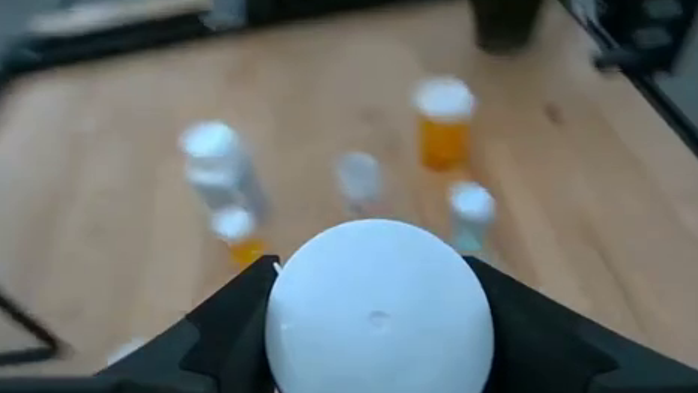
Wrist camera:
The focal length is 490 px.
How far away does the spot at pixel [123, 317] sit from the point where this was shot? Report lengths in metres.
0.367 m
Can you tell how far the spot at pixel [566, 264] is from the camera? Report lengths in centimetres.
35.3 cm
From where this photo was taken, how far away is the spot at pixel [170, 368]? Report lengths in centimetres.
6.0 cm
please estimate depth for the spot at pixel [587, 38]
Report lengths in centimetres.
54.1 cm
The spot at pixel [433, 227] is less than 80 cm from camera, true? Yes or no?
yes
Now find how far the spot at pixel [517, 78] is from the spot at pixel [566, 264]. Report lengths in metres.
0.230 m
